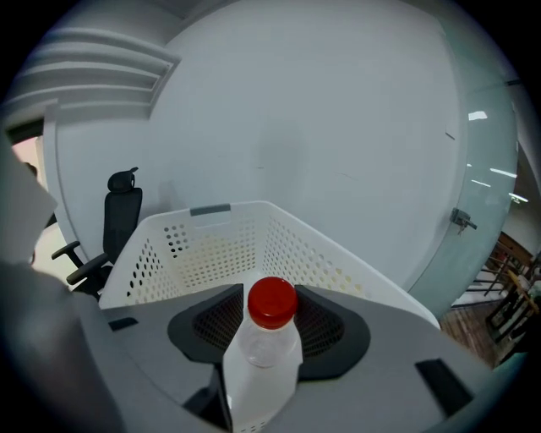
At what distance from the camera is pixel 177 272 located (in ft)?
0.79

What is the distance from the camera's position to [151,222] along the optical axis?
7.24 inches

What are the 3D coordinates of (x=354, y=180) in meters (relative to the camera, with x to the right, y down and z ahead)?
(0.419, -0.201, 0.540)

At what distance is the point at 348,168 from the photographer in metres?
0.53

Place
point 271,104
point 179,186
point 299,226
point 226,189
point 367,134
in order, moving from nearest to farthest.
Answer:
1. point 299,226
2. point 367,134
3. point 271,104
4. point 226,189
5. point 179,186

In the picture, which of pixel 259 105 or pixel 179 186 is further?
pixel 179 186

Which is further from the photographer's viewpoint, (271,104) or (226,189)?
(226,189)

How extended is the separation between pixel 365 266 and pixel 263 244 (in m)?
0.24

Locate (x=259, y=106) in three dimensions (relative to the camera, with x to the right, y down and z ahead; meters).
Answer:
(-0.049, -0.601, 0.538)

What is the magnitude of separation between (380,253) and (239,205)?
2.779 feet

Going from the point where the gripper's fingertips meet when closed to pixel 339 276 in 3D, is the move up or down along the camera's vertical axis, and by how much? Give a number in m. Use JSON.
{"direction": "down", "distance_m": 0.024}

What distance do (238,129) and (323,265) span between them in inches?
30.42

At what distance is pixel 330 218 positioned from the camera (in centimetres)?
65.3

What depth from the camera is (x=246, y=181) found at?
73.0 centimetres

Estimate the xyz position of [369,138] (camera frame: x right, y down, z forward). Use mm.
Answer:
(469, -387, 439)

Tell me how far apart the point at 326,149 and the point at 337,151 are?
5.4 centimetres

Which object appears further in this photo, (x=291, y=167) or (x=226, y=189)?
(x=226, y=189)

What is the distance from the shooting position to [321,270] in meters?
0.19

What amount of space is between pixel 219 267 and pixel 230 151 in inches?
26.25

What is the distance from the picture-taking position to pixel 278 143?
590mm

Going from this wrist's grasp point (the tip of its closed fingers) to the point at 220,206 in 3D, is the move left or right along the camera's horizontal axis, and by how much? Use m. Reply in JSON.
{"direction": "left", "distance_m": 0.092}

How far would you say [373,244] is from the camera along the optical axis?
617mm

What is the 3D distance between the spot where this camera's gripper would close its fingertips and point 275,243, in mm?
184

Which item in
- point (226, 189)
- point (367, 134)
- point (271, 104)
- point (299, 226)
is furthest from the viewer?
point (226, 189)

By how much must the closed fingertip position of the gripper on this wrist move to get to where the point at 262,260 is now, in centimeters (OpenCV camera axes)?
(-0.9, 5.4, 23.6)

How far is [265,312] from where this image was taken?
0.07 metres

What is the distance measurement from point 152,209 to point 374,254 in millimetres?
2127
